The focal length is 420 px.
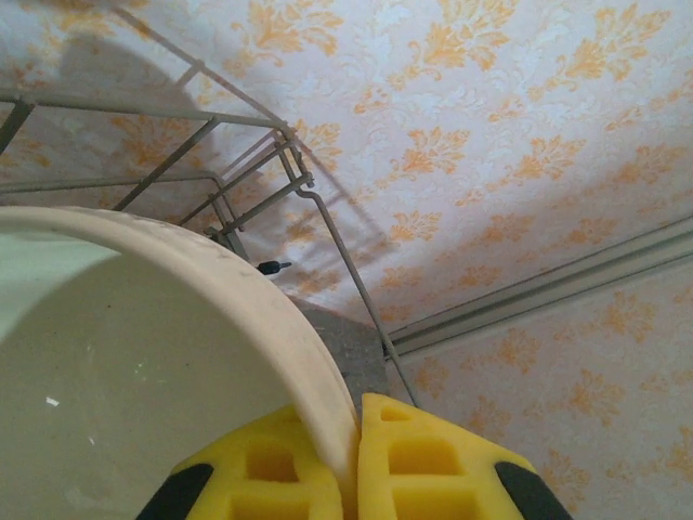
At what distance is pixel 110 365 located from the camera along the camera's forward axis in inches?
4.86

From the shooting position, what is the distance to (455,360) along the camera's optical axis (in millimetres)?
563

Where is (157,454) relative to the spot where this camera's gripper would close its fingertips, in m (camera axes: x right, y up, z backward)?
(-0.058, -0.024, -0.033)

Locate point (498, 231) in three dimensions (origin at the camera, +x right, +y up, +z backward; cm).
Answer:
(14.6, 2.5, -41.6)

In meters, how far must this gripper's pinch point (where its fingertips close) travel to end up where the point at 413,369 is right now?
0.53

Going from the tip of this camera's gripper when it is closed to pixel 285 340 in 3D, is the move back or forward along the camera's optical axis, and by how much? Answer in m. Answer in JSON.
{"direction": "back", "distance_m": 0.023}

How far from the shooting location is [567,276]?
480 mm

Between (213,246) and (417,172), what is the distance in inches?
10.48

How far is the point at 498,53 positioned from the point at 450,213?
158 mm

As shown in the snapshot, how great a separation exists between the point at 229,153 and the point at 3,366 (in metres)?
0.20

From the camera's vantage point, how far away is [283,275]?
435mm

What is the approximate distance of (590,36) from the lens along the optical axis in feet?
0.80

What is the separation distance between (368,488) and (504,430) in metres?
0.50

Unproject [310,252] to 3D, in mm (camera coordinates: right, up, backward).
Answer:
(-39, 3, -408)

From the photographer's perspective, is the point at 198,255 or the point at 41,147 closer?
the point at 198,255

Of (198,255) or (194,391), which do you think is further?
(194,391)

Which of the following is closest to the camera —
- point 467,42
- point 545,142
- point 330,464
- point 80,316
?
point 330,464

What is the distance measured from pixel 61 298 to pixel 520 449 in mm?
501

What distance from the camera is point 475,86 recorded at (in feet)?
0.87

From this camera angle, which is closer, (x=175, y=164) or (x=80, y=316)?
(x=80, y=316)

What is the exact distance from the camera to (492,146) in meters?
0.31

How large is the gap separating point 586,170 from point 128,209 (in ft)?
1.20

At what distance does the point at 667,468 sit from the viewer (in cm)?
39.5

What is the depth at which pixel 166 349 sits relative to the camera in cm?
11.9

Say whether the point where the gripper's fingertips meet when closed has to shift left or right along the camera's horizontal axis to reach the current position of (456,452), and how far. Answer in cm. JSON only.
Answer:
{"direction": "right", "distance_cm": 1.6}

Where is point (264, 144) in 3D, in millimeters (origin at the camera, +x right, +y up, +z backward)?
(-58, 76, -286)

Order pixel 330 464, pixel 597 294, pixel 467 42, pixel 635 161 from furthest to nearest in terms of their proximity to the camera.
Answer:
pixel 597 294 > pixel 635 161 > pixel 467 42 > pixel 330 464
